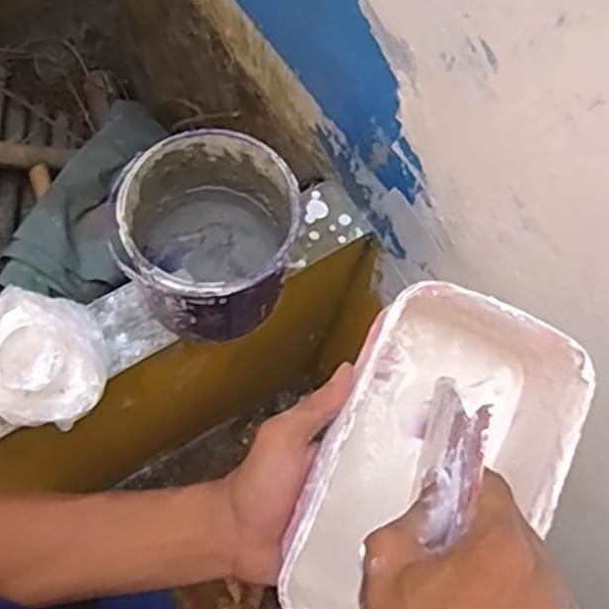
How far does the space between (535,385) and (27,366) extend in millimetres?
548

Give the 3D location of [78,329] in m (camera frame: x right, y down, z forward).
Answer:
(-0.255, 0.024, 0.784)

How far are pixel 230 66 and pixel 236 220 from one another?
340mm

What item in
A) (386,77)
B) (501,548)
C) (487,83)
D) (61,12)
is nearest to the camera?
(501,548)

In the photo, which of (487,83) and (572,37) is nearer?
(572,37)

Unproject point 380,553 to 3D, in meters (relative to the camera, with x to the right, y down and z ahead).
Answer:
(0.031, 0.106, 0.327)

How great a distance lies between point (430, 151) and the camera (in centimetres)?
71.6

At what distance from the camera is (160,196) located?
0.793 m

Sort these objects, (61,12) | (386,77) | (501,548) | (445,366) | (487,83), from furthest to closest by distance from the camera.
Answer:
1. (61,12)
2. (386,77)
3. (487,83)
4. (445,366)
5. (501,548)

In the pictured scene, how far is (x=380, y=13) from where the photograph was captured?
2.173ft

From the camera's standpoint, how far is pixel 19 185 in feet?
4.809

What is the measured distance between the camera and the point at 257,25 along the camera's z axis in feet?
3.054

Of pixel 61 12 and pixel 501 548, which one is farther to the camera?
pixel 61 12

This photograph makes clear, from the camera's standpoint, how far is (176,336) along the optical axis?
860 mm

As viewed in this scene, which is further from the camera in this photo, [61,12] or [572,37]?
[61,12]

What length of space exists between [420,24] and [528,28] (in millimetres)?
137

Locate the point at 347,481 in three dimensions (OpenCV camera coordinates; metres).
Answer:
(0.023, 0.101, 0.439)

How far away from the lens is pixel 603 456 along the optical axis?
707 millimetres

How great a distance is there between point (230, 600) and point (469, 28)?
1.251 m

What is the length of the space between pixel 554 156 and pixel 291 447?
313 mm

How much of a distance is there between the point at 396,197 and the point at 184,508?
0.514 meters

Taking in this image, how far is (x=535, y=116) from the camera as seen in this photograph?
54.6 cm

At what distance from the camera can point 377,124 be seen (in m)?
0.779
